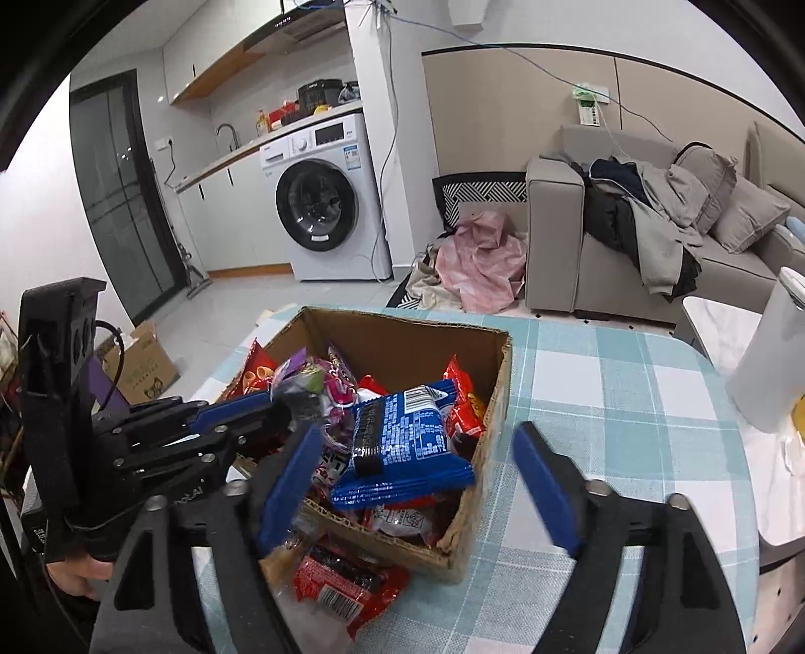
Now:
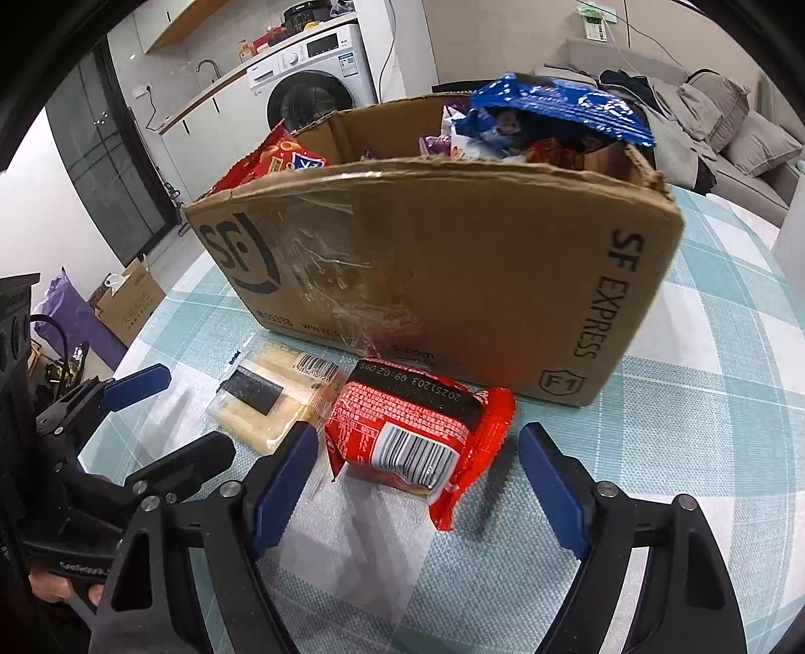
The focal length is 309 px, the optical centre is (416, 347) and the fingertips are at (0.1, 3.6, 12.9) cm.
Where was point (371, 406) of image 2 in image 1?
[317, 574]
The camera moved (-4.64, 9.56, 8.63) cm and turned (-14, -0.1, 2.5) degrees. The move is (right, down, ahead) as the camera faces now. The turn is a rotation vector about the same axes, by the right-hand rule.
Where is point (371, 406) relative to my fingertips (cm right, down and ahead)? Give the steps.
Same point in image 1: (317, 574)
Lens distortion: too large to triangulate
Depth ~ 11.4 cm
Right of the camera = (x - centre x) * depth / focal length = (371 - 416) * 11.4 / 309 = -1.7 cm
Down from the camera = (y - centre y) * depth / focal length = (406 - 347) * 11.4 / 309 = 2.2 cm
Offset = (right, down, depth) - fingertips = (-1.7, 2.2, 11.4) - (0.1, 3.6, 12.9) = (-1.8, -1.4, -1.5) cm
Between the fingers? maybe
